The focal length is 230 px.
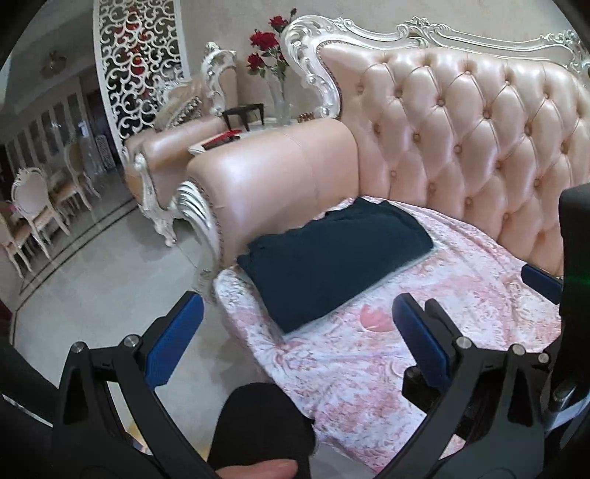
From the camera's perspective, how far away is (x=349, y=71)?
0.562 m

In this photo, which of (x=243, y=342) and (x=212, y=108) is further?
(x=212, y=108)

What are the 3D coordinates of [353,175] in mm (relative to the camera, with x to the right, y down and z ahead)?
(170, -176, 670)

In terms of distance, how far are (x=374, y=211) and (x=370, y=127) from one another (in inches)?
11.94

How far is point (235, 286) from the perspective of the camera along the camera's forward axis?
41.9 cm

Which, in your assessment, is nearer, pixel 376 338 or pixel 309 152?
pixel 376 338

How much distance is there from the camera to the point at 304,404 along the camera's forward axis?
247 mm

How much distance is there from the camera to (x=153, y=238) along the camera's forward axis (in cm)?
137.0

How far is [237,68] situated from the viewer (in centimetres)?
99.6

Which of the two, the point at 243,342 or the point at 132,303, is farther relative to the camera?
the point at 132,303

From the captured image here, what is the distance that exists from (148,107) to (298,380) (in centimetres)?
233.4

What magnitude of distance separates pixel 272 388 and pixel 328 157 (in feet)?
1.783

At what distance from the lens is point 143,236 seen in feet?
4.598

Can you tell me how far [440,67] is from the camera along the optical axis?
0.419 m

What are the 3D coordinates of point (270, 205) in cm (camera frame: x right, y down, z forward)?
(-5.9, -5.9, 48.9)

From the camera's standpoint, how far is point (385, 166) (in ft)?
2.074

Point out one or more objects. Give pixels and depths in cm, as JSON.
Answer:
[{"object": "dark sleeve", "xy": [258, 423], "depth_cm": 21.8}]

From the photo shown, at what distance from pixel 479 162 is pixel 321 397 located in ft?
2.097
